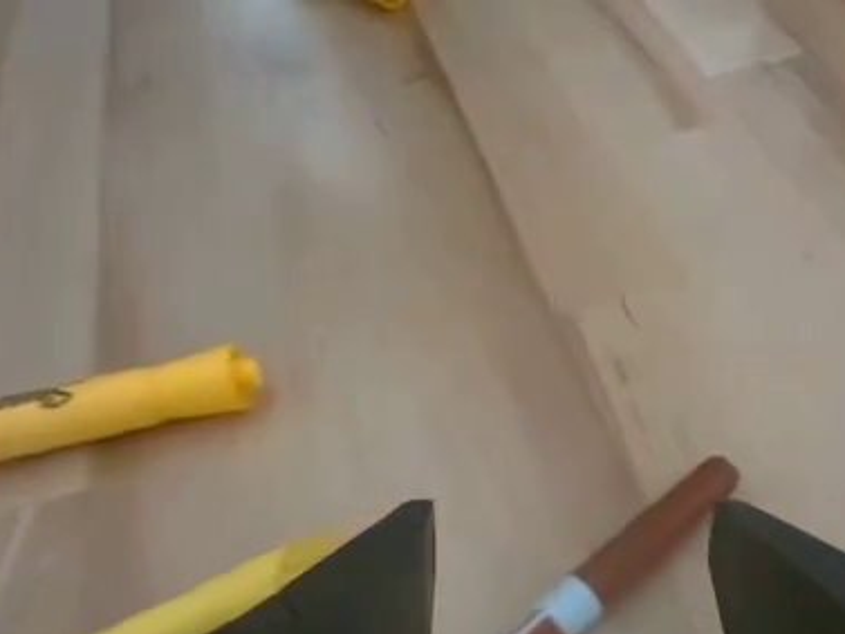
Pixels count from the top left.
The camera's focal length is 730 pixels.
### lateral delta fingertips to the brown cap near (657, 532)
Use cm.
2.4 cm to the right

### distance from camera to the brown cap near (657, 532) in cm?
17.3 cm

